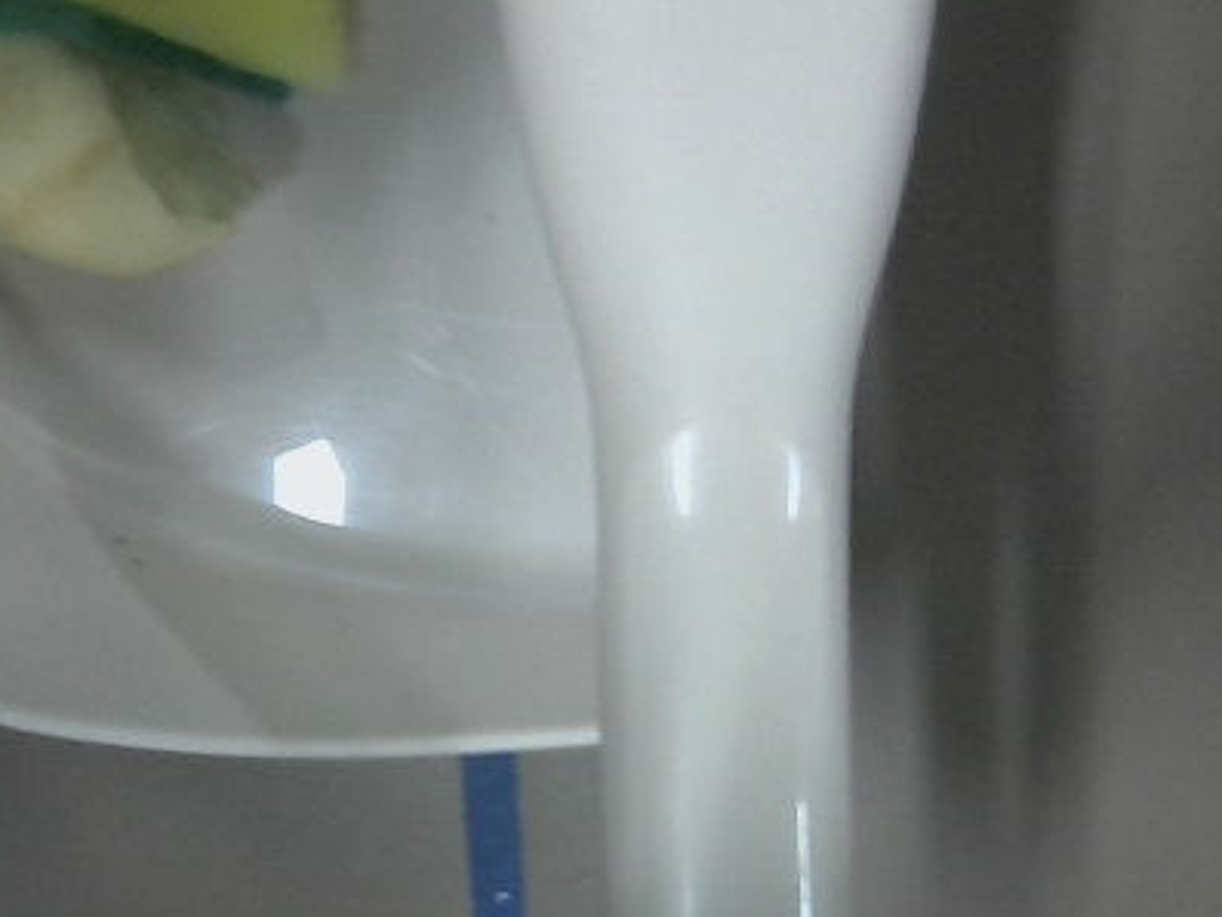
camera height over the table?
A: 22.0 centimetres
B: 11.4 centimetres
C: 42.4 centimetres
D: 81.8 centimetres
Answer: A: 22.0 centimetres
